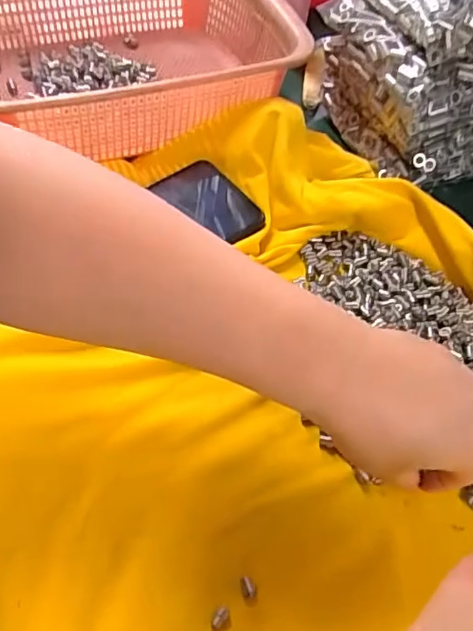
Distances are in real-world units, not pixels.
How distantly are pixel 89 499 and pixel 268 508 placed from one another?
0.319 ft

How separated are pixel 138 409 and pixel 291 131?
249 mm

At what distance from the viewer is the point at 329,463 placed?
1.025ft

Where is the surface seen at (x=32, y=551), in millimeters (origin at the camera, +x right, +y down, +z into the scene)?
(-101, 119, 256)

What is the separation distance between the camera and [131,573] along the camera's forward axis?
0.256m

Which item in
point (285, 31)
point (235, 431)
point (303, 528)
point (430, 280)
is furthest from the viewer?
point (285, 31)

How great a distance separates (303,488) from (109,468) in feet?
0.363

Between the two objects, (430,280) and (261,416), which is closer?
(261,416)

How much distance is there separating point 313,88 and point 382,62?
0.139 m

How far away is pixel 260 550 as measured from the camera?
27.3cm

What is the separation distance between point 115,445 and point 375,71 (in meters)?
0.345

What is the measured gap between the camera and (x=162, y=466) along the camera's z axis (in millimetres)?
296

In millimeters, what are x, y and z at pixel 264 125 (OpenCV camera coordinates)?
(21, -141, 429)

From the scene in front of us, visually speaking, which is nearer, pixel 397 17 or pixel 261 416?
pixel 261 416

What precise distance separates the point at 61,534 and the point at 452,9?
1.412 feet

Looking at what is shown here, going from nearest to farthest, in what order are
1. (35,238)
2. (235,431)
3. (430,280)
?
(35,238) → (235,431) → (430,280)

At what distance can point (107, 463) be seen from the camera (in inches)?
11.55

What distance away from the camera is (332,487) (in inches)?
11.87

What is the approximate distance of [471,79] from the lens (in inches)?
16.13

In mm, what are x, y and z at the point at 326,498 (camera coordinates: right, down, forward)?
(52, 106, 297)

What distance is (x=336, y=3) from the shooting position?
0.472 meters

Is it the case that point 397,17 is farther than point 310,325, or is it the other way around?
point 397,17

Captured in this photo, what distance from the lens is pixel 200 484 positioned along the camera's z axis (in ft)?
0.957
